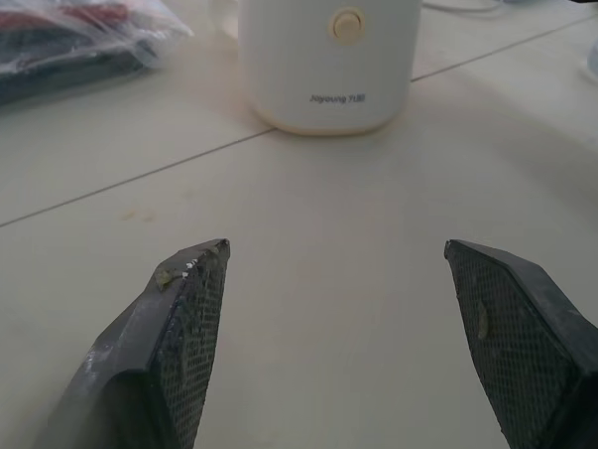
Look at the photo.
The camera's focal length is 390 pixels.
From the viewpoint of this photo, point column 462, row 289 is 9.3 centimetres away.
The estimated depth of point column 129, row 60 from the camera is 33.8 centimetres.
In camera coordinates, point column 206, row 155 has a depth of 27.3 centimetres.
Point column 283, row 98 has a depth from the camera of 27.0 centimetres.
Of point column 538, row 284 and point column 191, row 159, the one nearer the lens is point column 538, row 284.
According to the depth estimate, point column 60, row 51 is 30.8 centimetres from the camera.
